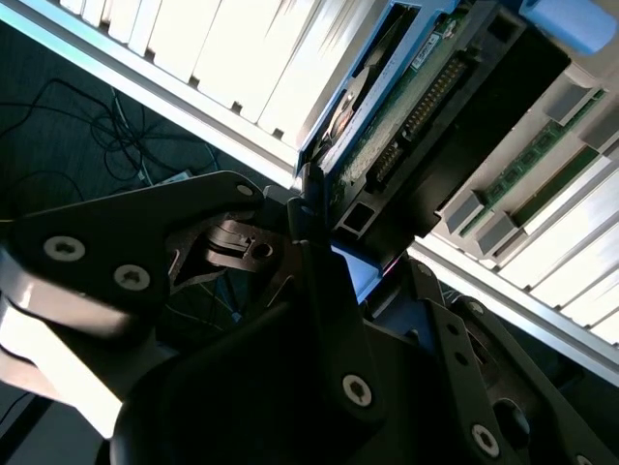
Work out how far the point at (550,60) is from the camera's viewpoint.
9.7 centimeters

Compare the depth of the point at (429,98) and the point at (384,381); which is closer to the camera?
The point at (384,381)

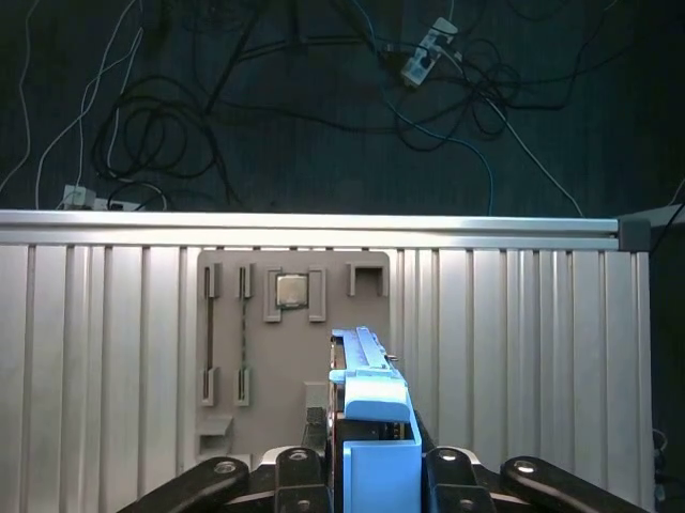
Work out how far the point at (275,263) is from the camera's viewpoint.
45.6 centimeters

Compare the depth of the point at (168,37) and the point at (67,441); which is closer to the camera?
The point at (67,441)

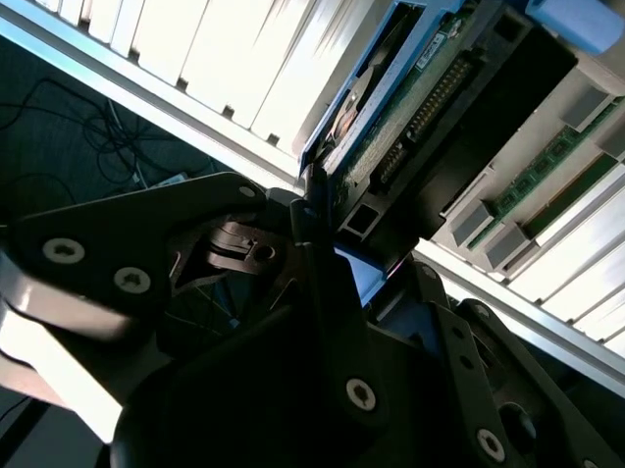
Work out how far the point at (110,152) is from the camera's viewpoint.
124.5 centimeters

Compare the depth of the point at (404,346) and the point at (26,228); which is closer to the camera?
The point at (26,228)

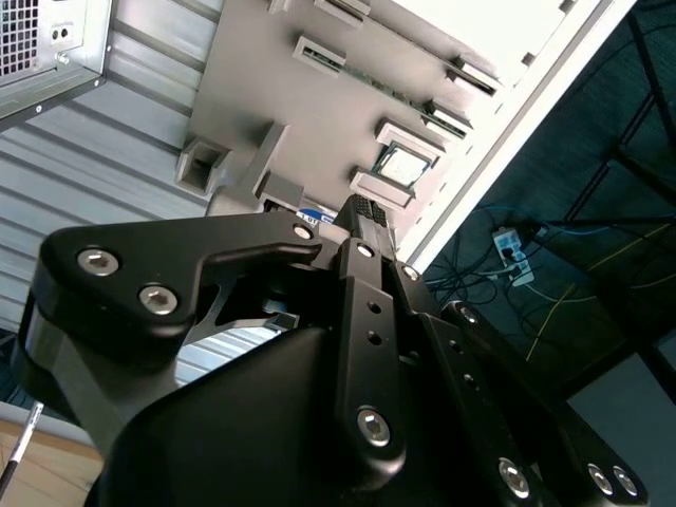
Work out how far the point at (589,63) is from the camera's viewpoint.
103.4 centimeters

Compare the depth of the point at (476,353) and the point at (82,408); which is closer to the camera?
The point at (82,408)

